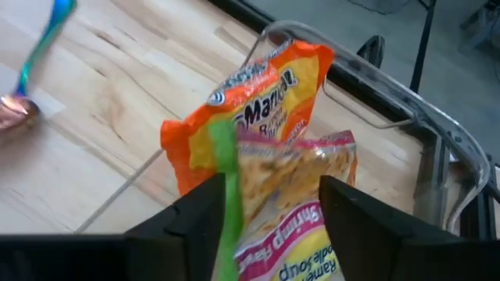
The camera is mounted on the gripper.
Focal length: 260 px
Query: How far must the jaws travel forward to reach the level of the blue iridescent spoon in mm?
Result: 84 millimeters along the approach axis.
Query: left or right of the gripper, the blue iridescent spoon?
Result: Left!
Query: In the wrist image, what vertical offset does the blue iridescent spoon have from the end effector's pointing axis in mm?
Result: A correction of 11 millimeters up.
